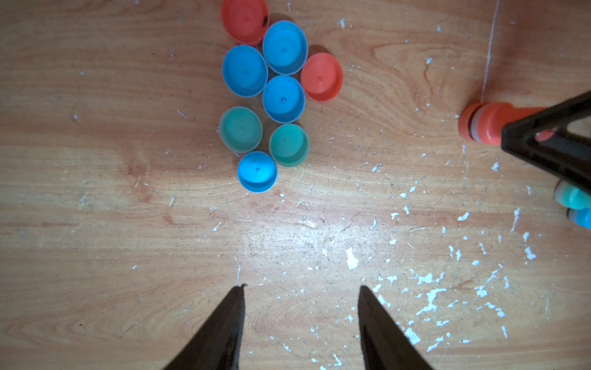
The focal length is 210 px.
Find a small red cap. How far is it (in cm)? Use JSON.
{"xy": [323, 71], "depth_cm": 13.1}
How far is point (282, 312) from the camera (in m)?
0.178
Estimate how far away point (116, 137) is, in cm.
12.9
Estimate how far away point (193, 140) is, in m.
0.135
